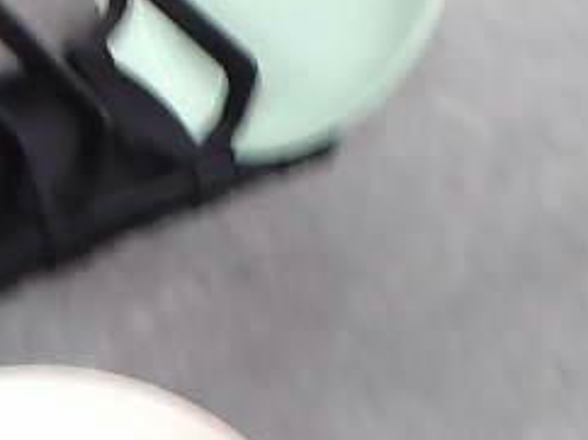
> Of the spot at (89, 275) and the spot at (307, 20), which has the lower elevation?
The spot at (89, 275).
